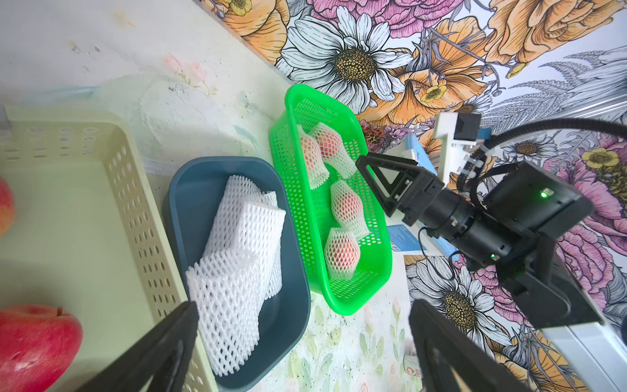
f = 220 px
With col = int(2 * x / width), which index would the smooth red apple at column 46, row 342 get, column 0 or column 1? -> column 0
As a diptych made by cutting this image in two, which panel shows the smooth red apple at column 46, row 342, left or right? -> left
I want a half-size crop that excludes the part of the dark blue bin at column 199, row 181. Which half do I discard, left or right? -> left
